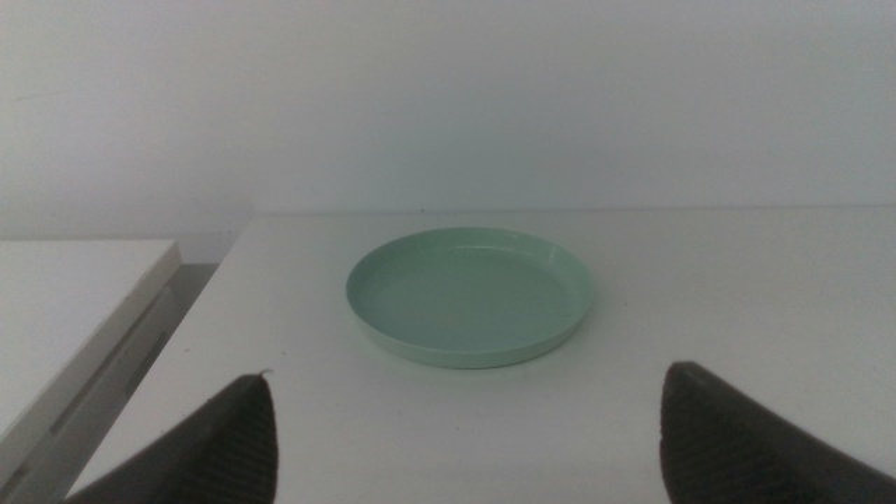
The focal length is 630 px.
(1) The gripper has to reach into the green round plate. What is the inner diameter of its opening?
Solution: ~173 mm
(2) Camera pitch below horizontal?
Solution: ~27 degrees
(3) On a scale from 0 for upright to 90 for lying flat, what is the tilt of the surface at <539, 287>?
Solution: ~89 degrees
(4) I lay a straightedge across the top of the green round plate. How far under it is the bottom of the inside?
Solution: ~15 mm
